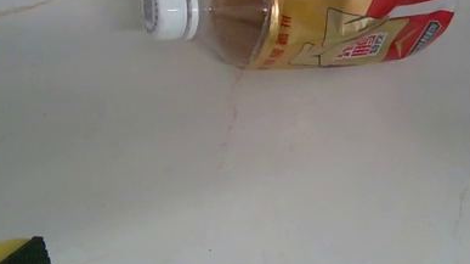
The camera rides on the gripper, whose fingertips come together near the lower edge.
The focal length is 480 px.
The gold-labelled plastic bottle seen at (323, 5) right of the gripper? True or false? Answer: true
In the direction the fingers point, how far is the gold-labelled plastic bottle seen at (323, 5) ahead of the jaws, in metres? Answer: about 0.161 m
